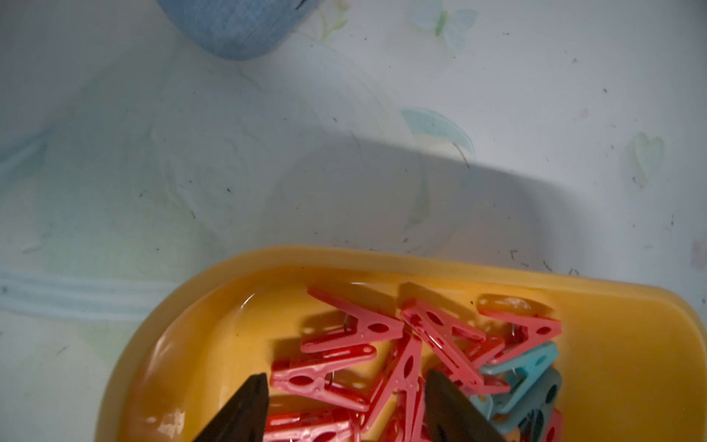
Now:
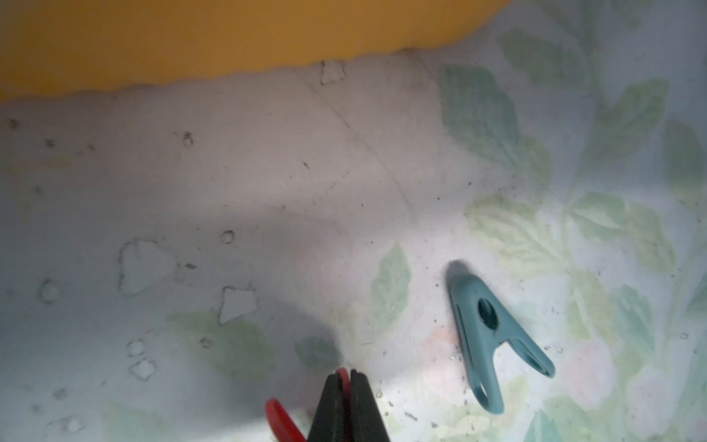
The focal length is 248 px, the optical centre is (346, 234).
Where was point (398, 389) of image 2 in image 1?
out of view
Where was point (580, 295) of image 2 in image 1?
out of view
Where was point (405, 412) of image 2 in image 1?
out of view
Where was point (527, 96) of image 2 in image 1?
out of view
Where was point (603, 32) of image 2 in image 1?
out of view
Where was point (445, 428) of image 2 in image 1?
out of view
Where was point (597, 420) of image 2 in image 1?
out of view
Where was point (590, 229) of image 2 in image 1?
out of view
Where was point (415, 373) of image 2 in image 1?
out of view
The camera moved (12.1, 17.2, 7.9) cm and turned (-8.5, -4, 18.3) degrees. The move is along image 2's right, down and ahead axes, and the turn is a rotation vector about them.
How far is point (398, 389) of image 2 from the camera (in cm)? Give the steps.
Match in image 1: out of view, so can't triangulate
Depth ≈ 11.2 cm
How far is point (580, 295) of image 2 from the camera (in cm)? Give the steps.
Match in image 1: out of view, so can't triangulate
Depth ≈ 12.5 cm
